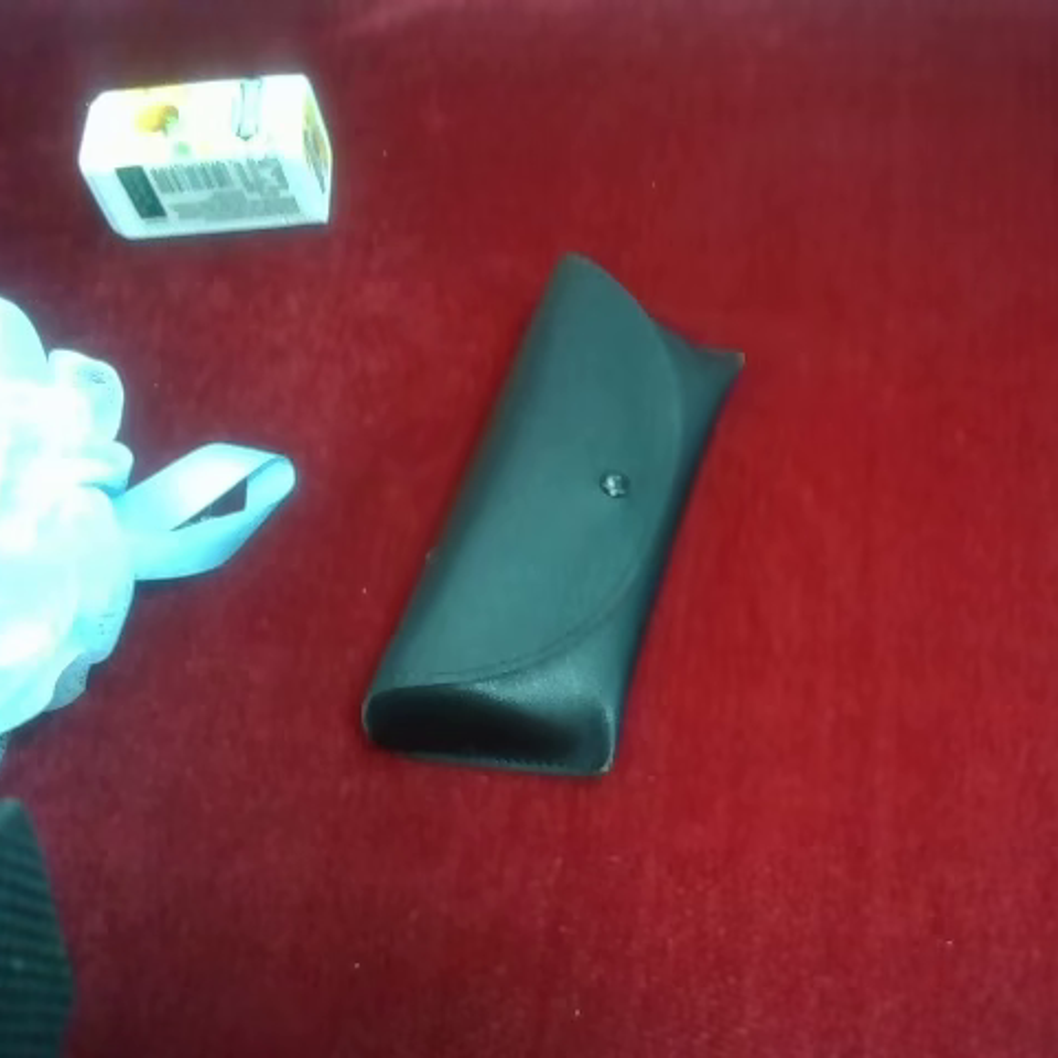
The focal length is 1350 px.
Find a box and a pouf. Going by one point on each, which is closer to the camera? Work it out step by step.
Box: at (206, 155), depth ≈ 46.5 cm
Pouf: at (34, 532), depth ≈ 34.7 cm
Comparison: 34.7 < 46.5
Answer: pouf
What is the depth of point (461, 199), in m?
0.507
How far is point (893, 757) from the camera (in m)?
0.383
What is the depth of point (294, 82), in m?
0.476
